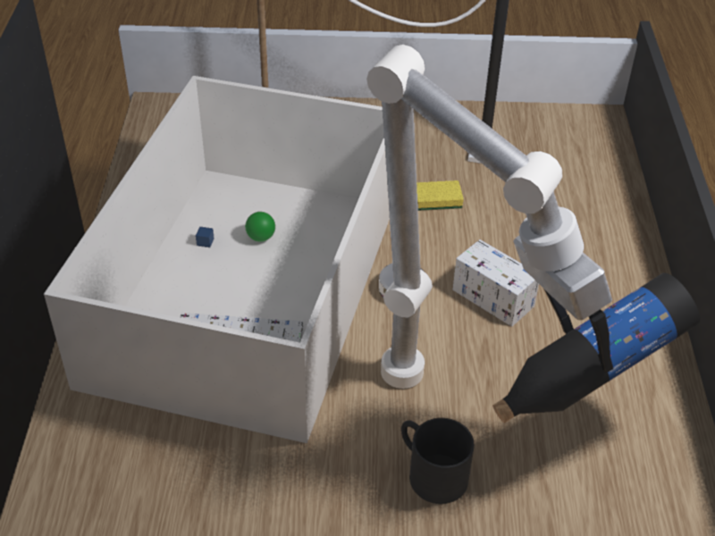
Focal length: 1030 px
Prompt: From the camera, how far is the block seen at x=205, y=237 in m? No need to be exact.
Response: roughly 1.9 m

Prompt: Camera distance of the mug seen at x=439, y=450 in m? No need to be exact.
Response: roughly 1.6 m

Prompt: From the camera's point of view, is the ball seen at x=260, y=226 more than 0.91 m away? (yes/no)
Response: yes

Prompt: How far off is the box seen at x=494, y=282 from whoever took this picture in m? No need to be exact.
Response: roughly 1.8 m

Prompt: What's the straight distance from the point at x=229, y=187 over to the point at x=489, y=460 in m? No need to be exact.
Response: roughly 0.8 m

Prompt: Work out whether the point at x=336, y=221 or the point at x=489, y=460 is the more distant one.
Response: the point at x=336, y=221

